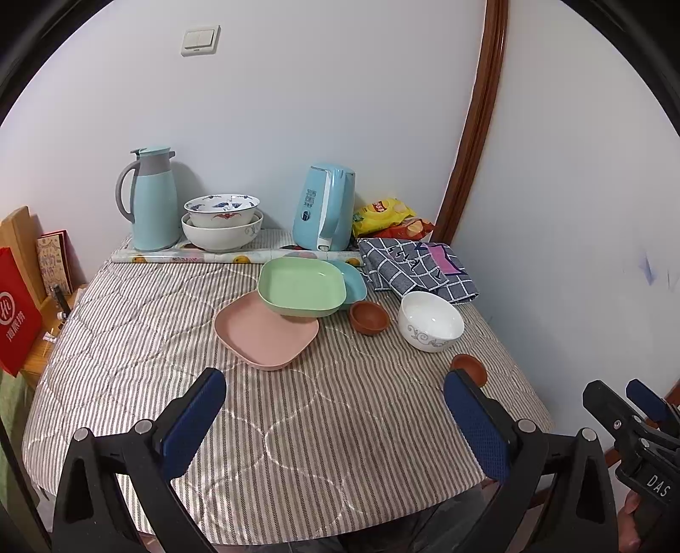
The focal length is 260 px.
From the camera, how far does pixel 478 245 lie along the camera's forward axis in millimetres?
707

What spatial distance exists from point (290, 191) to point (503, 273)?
62.7cm

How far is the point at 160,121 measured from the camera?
433mm

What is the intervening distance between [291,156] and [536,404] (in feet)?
2.617

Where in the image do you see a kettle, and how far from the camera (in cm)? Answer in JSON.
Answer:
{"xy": [327, 208], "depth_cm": 50.6}

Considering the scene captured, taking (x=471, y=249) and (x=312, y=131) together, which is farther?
(x=471, y=249)

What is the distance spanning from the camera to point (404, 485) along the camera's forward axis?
24.5 cm

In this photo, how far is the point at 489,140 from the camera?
59.1 centimetres

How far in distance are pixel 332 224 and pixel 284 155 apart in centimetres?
25.5

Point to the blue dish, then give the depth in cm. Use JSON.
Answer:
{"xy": [355, 283], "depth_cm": 53.1}

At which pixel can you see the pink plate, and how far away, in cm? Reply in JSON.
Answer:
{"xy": [265, 329], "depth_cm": 40.1}

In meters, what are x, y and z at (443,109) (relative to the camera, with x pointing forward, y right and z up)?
(0.587, 0.322, 0.559)

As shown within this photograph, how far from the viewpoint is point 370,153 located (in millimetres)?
642

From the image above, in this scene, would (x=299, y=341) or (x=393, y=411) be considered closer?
(x=393, y=411)

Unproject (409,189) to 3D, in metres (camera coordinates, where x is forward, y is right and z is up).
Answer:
(0.737, 0.227, 0.327)

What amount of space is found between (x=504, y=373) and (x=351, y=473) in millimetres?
363

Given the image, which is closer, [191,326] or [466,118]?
[191,326]

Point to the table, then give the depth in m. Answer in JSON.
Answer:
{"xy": [298, 426], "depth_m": 0.289}

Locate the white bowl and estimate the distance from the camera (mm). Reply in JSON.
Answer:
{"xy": [429, 320], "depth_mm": 463}

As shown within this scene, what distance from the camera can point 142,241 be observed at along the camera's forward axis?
1.561 ft

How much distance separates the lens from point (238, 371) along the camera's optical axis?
0.335m

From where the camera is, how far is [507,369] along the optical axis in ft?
1.411

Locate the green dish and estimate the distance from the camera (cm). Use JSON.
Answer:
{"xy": [301, 287], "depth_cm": 45.3}
